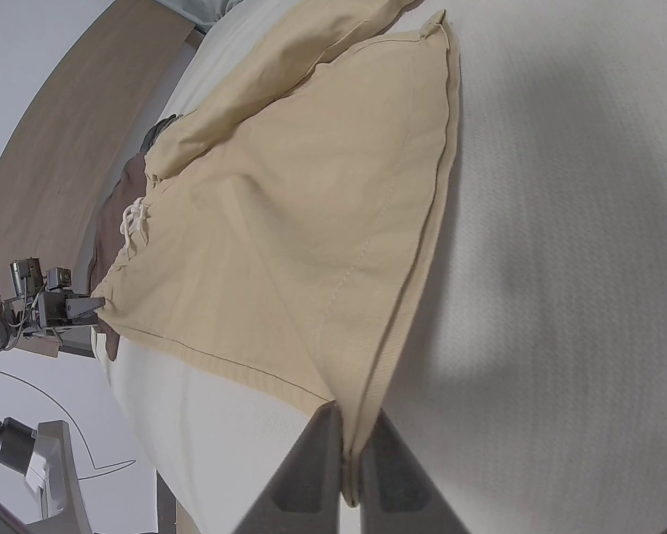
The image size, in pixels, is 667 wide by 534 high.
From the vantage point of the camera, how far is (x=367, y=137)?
136 millimetres

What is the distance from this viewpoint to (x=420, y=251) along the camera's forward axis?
0.102 meters

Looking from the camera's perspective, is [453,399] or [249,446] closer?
[453,399]

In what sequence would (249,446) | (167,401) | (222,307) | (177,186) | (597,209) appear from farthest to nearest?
(177,186)
(167,401)
(222,307)
(249,446)
(597,209)

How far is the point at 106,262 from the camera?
0.451m

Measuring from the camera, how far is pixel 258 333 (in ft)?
0.504

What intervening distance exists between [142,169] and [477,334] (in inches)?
25.55

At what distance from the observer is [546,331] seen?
7.5 cm

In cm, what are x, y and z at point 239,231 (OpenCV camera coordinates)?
(-6.3, -2.3, 18.2)

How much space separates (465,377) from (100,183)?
1153 millimetres

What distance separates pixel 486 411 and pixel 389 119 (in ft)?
0.444

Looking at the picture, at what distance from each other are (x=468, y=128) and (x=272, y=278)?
120mm

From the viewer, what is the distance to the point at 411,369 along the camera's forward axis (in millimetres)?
103

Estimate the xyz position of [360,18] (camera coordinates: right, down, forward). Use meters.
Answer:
(0.018, -0.183, 0.162)

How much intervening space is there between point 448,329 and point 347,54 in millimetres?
201

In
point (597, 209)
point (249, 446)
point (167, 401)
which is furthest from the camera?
point (167, 401)

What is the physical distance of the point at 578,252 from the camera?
73 mm

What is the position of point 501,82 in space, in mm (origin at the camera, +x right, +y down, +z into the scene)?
(77, -85, 101)

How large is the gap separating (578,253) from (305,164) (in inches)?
5.59

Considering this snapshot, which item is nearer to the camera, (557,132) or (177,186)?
(557,132)

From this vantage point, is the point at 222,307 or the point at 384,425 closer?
the point at 384,425

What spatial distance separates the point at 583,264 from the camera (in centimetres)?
7.1

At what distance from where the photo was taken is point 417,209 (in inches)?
4.20
